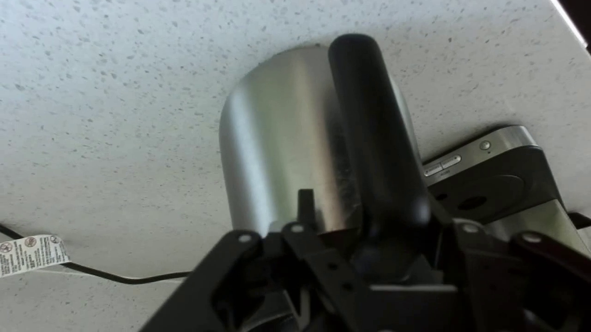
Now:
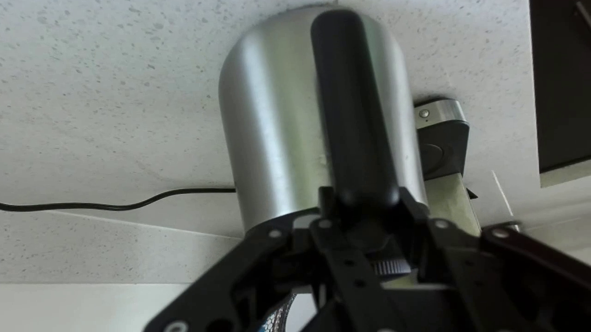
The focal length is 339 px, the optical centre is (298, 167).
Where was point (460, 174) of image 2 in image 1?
[557, 201]
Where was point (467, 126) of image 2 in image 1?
[539, 150]
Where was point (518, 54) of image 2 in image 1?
[577, 66]
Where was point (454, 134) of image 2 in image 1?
[527, 161]
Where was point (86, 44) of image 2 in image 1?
[169, 146]
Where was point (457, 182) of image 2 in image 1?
[555, 211]
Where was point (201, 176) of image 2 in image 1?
hidden
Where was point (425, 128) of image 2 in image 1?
[489, 160]
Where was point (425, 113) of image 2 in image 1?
[486, 145]
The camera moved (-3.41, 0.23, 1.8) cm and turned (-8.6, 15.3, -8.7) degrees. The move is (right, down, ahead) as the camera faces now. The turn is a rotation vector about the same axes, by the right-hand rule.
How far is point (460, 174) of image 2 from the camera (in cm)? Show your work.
Match in image 1: (557, 201)
Lens distortion: small
Corrected for the turn = (557, 201) rotated by (8.6, -15.3, 8.7) degrees = (431, 175)
Disparity in x = 431 - 460 = -29 px
Pixels from centre = 431 - 298 = 133 px
Depth = (focal length · move right - pixels from centre · move ahead) / disparity = (339 · (-3.41) - 133 · 1.8) / (-29) = (-1155.99 - 239.4) / (-29) = -1395.39 / (-29) = 48.1 cm
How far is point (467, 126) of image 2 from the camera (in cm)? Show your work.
Match in image 1: (539, 150)
Lens distortion: small
Corrected for the turn = (539, 150) rotated by (8.6, -15.3, 8.7) degrees = (427, 130)
Disparity in x = 427 - 467 = -40 px
Pixels from centre = 427 - 298 = 129 px
Depth = (focal length · move right - pixels from centre · move ahead) / disparity = (339 · (-3.41) - 129 · 1.8) / (-40) = (-1155.99 - 232.2) / (-40) = -1388.19 / (-40) = 34.7 cm
